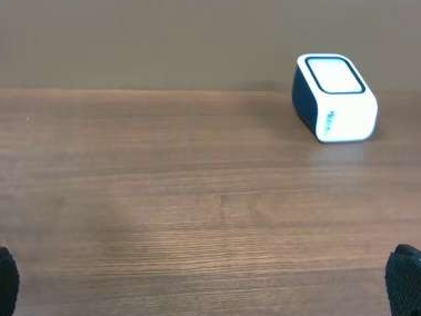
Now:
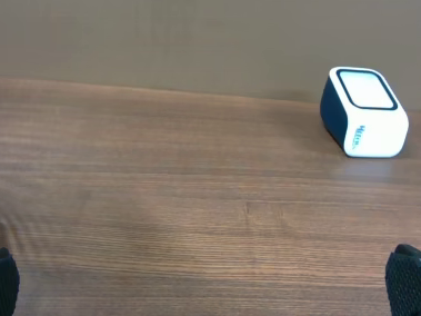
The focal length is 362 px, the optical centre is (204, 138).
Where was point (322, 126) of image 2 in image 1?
[295, 114]
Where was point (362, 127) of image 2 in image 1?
[332, 112]
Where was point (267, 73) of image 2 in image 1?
[237, 66]
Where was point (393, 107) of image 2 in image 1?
[362, 90]
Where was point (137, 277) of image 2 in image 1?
[112, 279]
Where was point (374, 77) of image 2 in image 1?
[342, 62]
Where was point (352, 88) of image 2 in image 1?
[321, 74]
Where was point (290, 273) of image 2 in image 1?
[265, 262]
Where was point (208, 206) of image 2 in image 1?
[182, 202]
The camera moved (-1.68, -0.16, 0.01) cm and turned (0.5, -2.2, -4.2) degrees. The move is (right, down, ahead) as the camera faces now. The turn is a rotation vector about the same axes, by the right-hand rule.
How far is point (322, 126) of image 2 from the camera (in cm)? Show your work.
Same point in image 1: (295, 114)
Lens distortion: small
Without the rotation = (295, 114) rotated by (-0.5, 2.2, 4.2) degrees = (311, 124)
Disparity in x = 311 - 322 = -11 px
Pixels from centre = 311 - 204 = 107 px
Depth = (focal length × move right - pixels from centre × move ahead) / disparity = (362 × (-1.68) - 107 × 0.01) / (-11) = (-608.16 - 1.07) / (-11) = -609.23 / (-11) = 55.4 cm
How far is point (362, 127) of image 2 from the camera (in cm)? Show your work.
Same point in image 1: (332, 112)
Lens distortion: small
Without the rotation = (332, 112) rotated by (-0.5, 2.2, 4.2) degrees = (349, 125)
Disparity in x = 349 - 362 = -13 px
Pixels from centre = 349 - 204 = 145 px
Depth = (focal length × move right - pixels from centre × move ahead) / disparity = (362 × (-1.68) - 145 × 0.01) / (-13) = (-608.16 - 1.45) / (-13) = -609.61 / (-13) = 46.9 cm
